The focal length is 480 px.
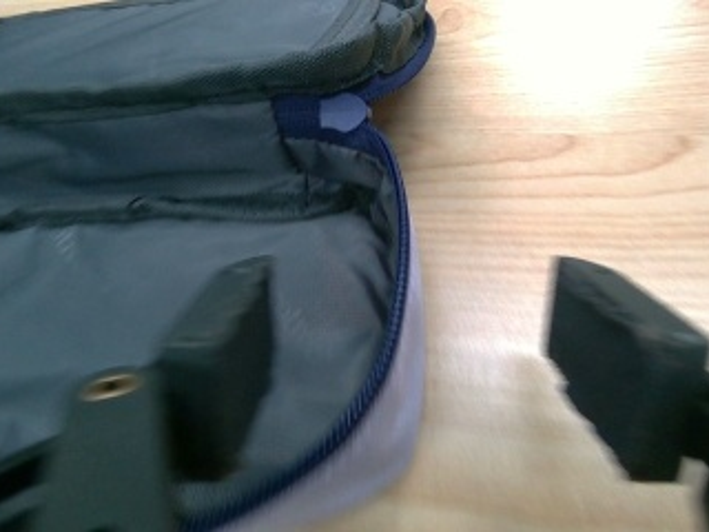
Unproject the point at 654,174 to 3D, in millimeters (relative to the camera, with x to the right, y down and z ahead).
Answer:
(93, -28, 144)

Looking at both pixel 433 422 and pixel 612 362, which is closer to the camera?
pixel 612 362

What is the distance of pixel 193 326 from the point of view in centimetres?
7.4

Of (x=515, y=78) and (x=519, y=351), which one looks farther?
(x=515, y=78)

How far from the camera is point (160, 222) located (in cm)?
17.5

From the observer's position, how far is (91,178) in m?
0.179

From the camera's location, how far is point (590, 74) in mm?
164

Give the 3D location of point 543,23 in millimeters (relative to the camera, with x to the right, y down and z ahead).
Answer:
(72, -92, 178)

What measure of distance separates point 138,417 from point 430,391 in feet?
0.288

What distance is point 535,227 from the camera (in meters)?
0.146

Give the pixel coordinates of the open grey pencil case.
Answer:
[129,253]

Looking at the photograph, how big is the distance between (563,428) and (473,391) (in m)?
0.024

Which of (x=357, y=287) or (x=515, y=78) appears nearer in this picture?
(x=357, y=287)

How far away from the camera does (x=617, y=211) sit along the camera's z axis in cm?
14.2

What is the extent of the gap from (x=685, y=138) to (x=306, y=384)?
0.452ft

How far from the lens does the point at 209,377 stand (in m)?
0.069

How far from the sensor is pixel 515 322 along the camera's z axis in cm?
13.5

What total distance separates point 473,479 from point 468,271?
58mm
